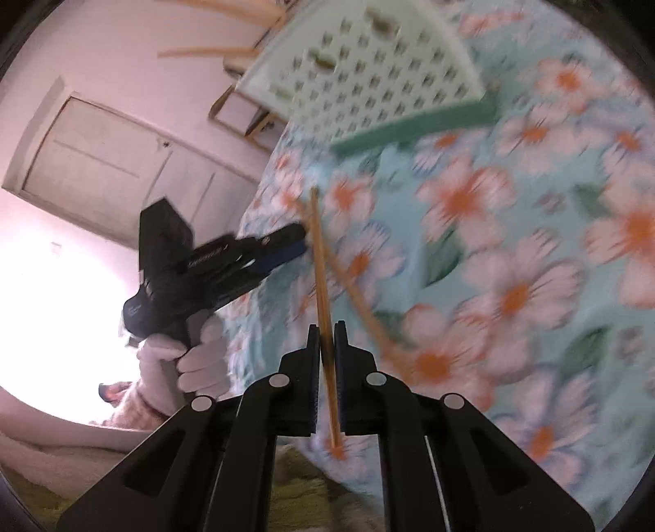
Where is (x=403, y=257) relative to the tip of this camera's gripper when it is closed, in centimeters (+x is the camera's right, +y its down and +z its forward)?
(4.9, -4.5, 2.3)

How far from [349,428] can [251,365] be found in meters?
0.20

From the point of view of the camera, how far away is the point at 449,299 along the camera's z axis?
0.401ft

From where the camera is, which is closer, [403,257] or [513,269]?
[513,269]

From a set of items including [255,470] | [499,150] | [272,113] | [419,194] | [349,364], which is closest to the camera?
[255,470]

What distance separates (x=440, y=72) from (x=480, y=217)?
100 mm

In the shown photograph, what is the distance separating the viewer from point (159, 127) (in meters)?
1.26

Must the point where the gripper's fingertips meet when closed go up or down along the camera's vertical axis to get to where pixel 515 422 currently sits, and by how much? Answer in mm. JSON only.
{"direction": "down", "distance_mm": 32}

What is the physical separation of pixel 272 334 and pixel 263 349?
2.0cm

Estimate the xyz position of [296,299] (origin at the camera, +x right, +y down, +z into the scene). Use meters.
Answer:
(-0.024, 0.026, 0.220)

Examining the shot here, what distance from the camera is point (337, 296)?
0.18 metres

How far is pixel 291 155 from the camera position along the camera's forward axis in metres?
0.30

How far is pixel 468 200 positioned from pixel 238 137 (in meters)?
1.81

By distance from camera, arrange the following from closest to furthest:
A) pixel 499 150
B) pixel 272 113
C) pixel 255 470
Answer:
pixel 255 470 → pixel 499 150 → pixel 272 113

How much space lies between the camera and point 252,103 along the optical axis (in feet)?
4.92

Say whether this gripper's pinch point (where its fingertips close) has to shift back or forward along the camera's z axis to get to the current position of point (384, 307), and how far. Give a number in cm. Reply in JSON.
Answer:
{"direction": "forward", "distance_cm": 2.3}

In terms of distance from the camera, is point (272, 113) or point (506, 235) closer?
point (506, 235)

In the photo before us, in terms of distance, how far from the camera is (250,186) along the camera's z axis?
1889 millimetres

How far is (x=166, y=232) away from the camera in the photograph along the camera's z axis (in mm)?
186

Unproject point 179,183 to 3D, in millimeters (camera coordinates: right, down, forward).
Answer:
(-1050, -637, 1541)

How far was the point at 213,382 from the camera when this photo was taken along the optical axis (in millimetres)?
189

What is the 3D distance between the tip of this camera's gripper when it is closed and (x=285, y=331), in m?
0.10

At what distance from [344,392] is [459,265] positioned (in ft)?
0.30

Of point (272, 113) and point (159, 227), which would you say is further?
point (272, 113)

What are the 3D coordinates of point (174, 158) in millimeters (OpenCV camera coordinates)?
(-1089, -819, 1468)

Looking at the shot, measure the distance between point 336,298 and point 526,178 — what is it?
0.499 feet

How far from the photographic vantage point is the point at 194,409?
6.1cm
